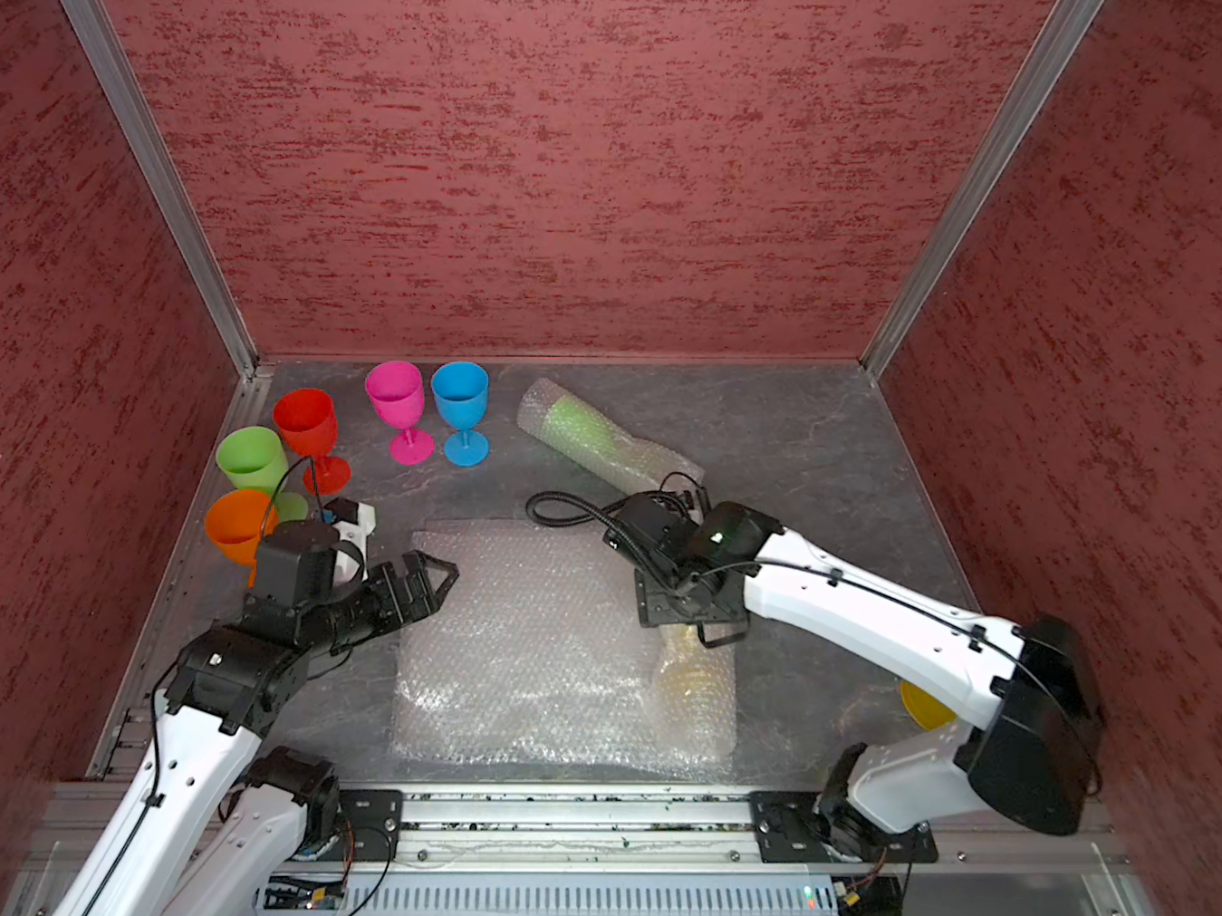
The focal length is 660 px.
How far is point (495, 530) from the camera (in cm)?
97.9
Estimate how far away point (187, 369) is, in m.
1.063
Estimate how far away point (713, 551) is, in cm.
54.8
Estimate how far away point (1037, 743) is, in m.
0.404
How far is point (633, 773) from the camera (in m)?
0.796
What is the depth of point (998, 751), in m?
0.432
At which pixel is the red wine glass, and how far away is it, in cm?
(306, 424), 92.6 cm
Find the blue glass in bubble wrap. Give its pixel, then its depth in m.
(461, 388), 0.997 m
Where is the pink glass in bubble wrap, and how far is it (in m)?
(397, 391), 0.991 m
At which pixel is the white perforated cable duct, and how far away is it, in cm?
(803, 893), 72.0 cm
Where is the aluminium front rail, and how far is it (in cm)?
(498, 824), 77.3 cm
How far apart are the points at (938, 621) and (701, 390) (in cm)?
76.0
